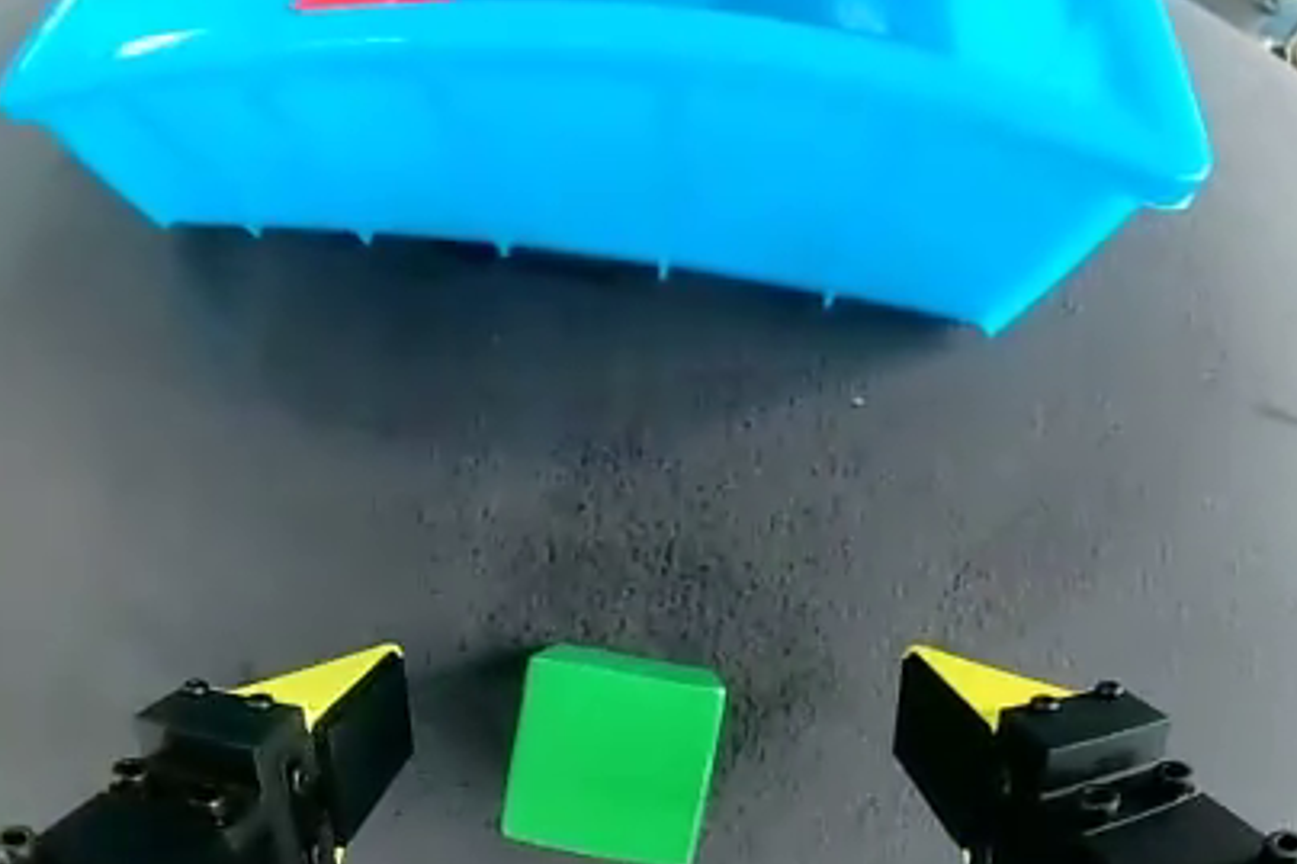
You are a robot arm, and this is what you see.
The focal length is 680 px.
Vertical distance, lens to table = 129 millimetres
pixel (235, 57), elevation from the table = 71 millimetres
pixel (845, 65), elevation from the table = 71 millimetres
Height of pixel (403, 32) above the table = 72 millimetres
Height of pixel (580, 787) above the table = 29 millimetres
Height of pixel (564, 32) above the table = 71 millimetres
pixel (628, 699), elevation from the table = 29 millimetres
